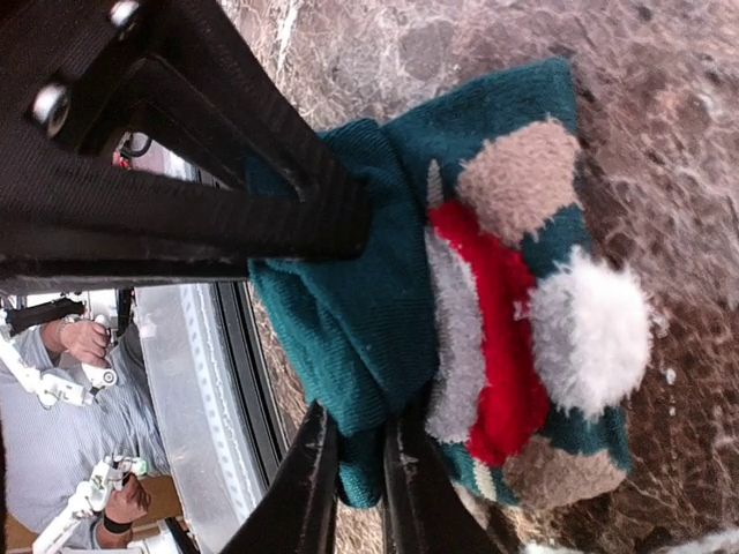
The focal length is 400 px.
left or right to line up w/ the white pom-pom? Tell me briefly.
Looks like right.
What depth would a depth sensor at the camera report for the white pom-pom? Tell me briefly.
Around 5.8 cm.
